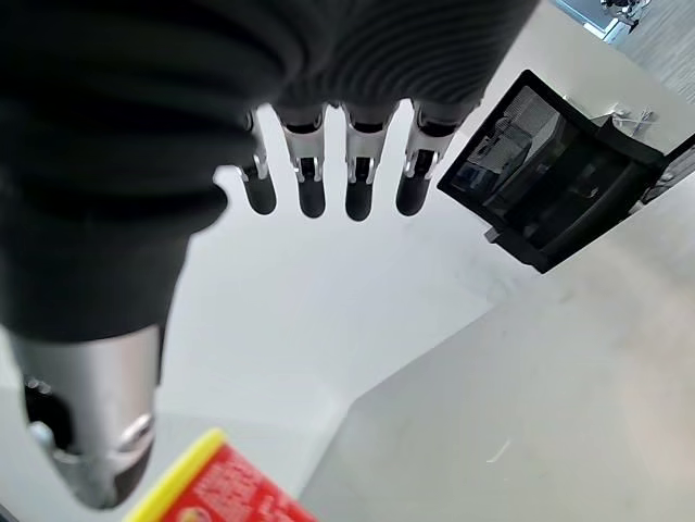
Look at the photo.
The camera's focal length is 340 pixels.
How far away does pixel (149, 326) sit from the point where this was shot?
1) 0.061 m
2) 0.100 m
1) 0.061 m
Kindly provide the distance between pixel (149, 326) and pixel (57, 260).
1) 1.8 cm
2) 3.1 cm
1) 1.8 cm
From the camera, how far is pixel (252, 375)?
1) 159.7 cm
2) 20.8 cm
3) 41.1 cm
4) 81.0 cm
4) 81.0 cm
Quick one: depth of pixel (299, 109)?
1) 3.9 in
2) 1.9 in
1) 3.9 in
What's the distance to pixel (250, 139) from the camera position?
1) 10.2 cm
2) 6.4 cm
2) 6.4 cm
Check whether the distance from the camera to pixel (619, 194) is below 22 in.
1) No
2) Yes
1) No
